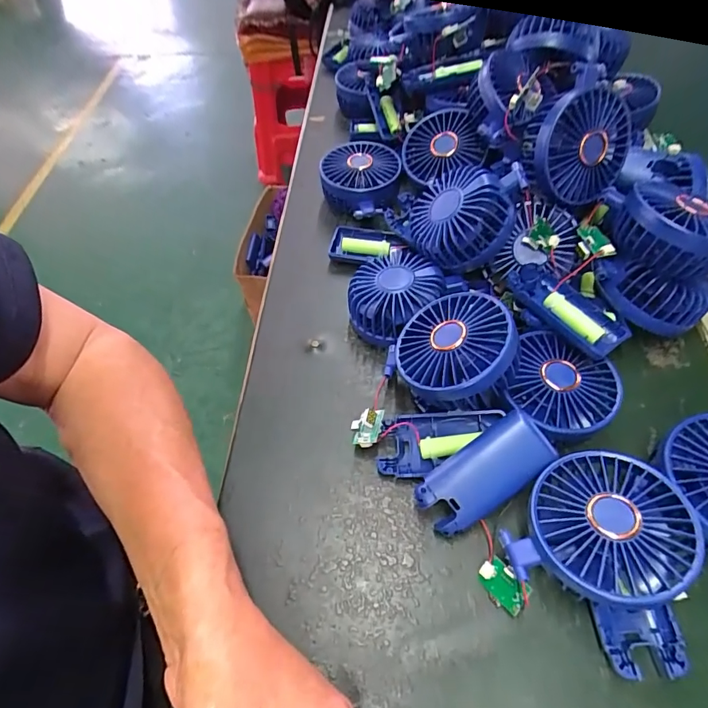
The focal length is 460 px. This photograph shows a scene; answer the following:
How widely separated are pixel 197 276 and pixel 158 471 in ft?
4.773

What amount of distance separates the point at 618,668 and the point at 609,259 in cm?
29.3

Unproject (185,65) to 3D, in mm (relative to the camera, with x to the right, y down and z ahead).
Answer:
(-716, -1225, 1935)

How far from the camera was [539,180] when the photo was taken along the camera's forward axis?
15.14 inches

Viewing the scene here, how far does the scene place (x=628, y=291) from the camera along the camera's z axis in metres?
0.377

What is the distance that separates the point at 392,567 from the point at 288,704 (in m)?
0.114

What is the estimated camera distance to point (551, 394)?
0.331 m

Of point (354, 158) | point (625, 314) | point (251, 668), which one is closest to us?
point (251, 668)

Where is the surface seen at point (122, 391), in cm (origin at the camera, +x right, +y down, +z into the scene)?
(-15.8, 2.5, 31.2)

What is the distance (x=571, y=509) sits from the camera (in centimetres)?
27.3

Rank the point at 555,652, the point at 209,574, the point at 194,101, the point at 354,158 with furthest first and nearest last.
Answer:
the point at 194,101, the point at 354,158, the point at 555,652, the point at 209,574

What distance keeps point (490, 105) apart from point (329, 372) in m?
0.298

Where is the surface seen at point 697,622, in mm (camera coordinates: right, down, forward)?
(212, 166, 282)

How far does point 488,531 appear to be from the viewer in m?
0.316

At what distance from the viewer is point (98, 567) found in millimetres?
347

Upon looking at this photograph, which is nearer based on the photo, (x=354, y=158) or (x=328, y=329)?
(x=328, y=329)

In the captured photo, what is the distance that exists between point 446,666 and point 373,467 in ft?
0.425

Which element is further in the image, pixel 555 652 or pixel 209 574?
pixel 555 652

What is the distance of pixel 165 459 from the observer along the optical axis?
11.41 inches

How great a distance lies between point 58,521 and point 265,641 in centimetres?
18.8

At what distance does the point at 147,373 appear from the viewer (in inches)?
13.23

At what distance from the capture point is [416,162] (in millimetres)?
504
